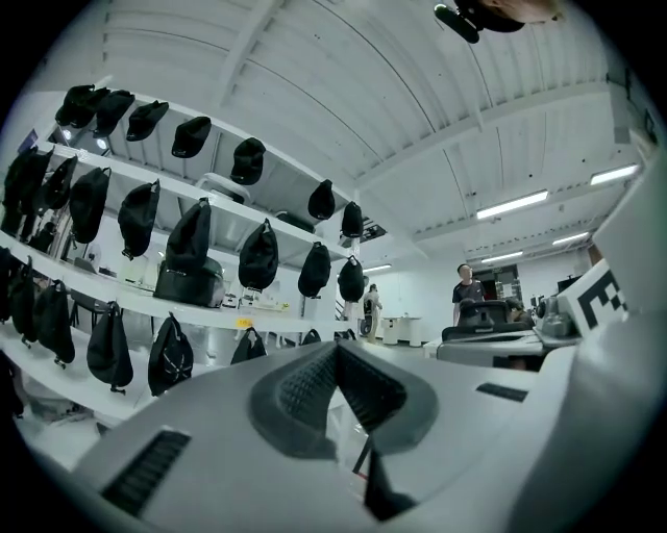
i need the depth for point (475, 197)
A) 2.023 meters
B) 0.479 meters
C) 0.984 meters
A
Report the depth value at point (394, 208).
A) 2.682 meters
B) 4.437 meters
A
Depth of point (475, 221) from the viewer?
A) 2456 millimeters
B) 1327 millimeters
A
